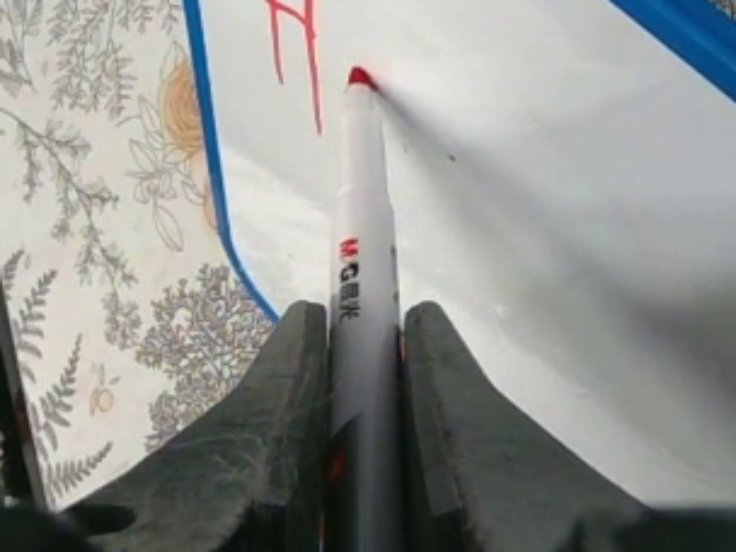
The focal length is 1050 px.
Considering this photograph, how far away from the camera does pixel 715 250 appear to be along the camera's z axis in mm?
133

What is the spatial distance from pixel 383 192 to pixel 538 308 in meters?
0.040

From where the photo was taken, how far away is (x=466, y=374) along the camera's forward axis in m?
0.115

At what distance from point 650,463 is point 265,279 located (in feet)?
0.522

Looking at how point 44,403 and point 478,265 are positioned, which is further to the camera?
point 44,403

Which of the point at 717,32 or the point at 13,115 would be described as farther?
the point at 13,115

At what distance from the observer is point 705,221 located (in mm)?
131

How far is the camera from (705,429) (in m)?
0.160

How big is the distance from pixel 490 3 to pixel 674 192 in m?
0.036

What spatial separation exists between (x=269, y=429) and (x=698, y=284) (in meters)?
0.069

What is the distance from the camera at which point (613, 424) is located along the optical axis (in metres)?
0.185

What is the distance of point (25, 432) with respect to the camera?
1.385ft

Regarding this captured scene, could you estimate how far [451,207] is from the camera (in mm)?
191

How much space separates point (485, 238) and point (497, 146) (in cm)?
2.5

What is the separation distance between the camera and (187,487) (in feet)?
0.275

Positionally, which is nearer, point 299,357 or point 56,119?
point 299,357

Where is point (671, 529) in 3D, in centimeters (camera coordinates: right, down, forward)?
(1.0, 0.8, 3.4)

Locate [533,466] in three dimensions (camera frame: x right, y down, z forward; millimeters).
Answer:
(14, 16, 89)

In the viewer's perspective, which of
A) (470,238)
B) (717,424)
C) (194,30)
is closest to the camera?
(717,424)

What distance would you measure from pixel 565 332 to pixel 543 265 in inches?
0.56

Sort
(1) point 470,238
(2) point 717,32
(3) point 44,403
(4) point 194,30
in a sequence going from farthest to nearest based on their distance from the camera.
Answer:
(3) point 44,403 > (4) point 194,30 > (1) point 470,238 > (2) point 717,32

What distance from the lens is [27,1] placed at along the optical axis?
0.430 metres

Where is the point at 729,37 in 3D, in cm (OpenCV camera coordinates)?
(4.0, -2.6, 11.4)
